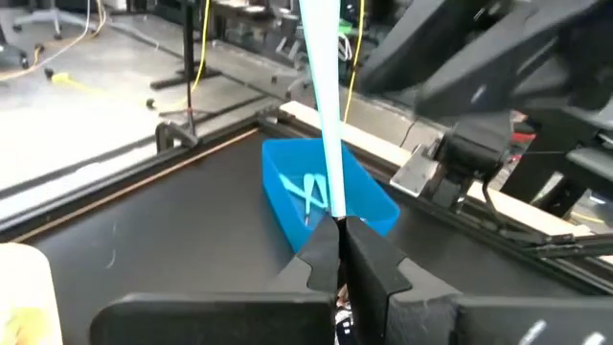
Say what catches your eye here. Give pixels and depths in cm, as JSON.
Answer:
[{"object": "blue bin", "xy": [286, 207], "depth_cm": 36.8}, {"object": "light-blue utensil", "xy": [324, 105], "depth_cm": 9.8}]

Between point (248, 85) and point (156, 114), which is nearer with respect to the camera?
point (156, 114)

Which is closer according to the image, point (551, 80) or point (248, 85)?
point (551, 80)

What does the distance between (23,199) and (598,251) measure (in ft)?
6.521

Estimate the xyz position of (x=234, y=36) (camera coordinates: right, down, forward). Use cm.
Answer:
(-89.8, -165.7, 368.3)

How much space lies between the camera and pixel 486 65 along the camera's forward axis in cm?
9.5

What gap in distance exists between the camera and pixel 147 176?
0.428 metres

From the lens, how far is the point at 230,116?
95.85 inches

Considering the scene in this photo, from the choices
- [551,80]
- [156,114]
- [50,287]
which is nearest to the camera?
[551,80]

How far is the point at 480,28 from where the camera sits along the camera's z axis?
5.56 inches

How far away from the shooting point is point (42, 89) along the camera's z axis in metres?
2.300

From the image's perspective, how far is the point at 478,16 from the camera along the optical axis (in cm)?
13.3

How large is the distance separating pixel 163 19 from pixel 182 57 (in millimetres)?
1622

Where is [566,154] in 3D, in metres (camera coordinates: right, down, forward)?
(0.554, -0.045, 0.660)

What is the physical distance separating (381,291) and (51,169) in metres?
2.107

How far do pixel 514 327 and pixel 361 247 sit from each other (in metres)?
0.045

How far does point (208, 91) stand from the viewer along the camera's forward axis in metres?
2.737

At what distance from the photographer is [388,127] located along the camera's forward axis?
8.973ft
